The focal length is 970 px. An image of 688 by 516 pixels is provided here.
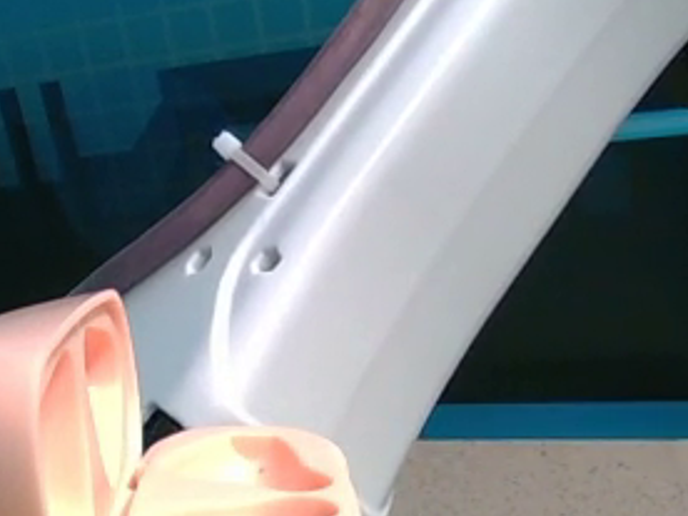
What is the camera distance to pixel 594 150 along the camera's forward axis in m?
0.210

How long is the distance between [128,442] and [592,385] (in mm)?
722

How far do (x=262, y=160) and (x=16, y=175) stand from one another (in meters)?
0.685

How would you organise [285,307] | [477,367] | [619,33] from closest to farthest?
[285,307]
[619,33]
[477,367]

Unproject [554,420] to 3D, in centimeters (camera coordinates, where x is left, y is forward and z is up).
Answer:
(-15.9, 76.5, -12.5)

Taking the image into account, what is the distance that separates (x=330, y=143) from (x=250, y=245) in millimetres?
25

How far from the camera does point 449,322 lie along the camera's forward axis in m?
0.196

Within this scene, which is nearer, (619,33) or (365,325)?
(365,325)

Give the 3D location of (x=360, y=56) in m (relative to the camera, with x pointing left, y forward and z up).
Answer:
(-0.003, 0.199, 0.041)

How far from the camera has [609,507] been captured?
2.087 ft

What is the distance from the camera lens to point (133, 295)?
0.193 m

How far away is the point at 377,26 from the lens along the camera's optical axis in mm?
201

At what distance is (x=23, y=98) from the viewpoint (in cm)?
79.1

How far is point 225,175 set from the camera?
192 mm

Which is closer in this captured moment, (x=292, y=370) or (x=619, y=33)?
(x=292, y=370)

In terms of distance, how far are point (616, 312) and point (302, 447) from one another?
692 mm

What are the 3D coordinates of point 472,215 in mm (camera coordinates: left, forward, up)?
(-25, 194, 8)

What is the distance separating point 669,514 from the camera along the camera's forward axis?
2.036ft

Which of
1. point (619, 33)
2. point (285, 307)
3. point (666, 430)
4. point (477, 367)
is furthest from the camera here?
point (477, 367)

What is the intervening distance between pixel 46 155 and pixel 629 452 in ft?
1.684

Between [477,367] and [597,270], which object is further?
[477,367]

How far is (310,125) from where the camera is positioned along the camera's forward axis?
19.3cm

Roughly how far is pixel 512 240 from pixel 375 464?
0.053m
